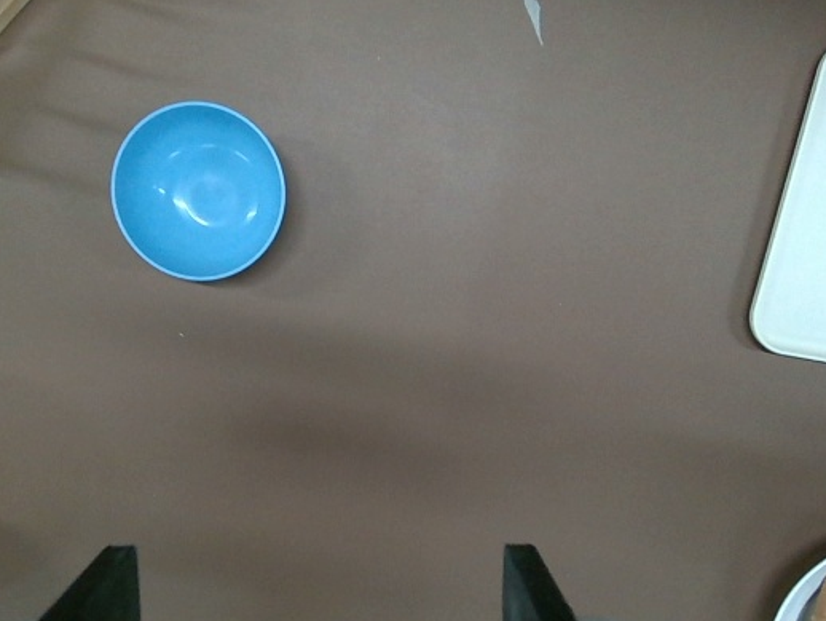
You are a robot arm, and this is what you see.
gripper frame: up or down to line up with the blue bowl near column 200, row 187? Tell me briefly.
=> Move the gripper up.
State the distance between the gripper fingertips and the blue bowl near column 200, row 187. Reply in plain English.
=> Straight-line range from the fingertips to the blue bowl near column 200, row 187: 405 millimetres.
